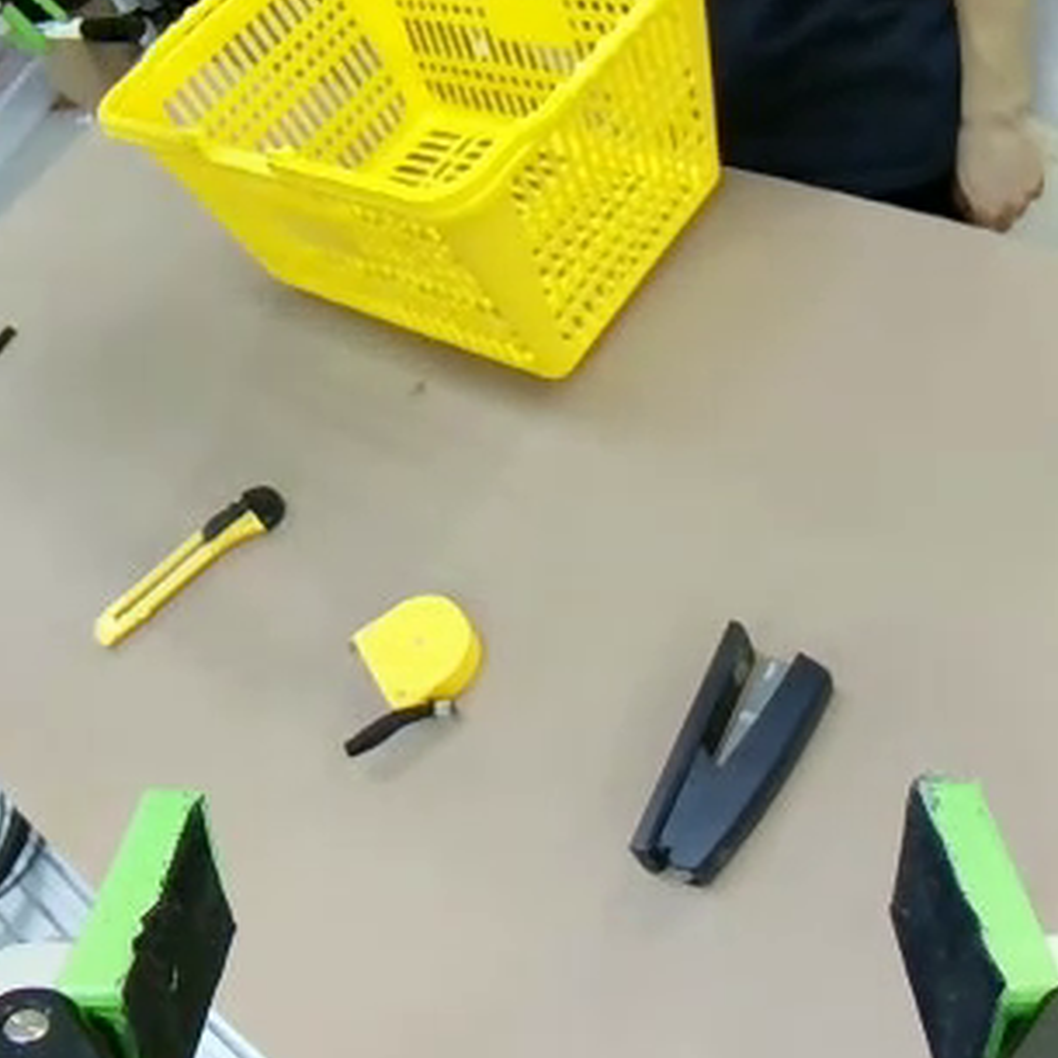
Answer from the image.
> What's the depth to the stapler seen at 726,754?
54 cm
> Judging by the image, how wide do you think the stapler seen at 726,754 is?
5 cm
